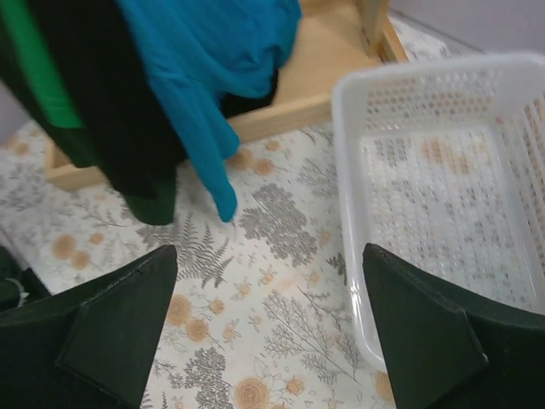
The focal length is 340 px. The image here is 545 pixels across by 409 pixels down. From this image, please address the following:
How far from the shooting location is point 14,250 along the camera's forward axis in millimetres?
524

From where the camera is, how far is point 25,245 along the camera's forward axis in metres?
0.524

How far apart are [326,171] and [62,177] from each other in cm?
40.0

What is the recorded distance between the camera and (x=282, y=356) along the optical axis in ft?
1.367

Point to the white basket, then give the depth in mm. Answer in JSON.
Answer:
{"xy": [443, 197], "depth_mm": 452}

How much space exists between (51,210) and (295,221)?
0.398 meters

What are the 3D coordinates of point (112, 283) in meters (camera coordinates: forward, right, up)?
(0.096, -0.046, -0.022)

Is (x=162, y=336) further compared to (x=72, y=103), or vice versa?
(x=162, y=336)

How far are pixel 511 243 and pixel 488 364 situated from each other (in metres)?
0.442

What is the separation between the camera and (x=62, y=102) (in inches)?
8.58

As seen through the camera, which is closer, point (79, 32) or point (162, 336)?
point (79, 32)

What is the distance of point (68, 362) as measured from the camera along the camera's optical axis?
71mm

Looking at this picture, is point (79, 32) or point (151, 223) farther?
point (151, 223)

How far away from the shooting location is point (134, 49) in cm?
20.5

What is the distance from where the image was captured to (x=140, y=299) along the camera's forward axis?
10.9 cm

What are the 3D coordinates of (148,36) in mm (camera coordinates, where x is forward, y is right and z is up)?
(208, -78, 108)

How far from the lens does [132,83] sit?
8.49 inches

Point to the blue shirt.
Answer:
(203, 77)

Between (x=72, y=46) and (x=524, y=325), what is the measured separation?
23.7 cm
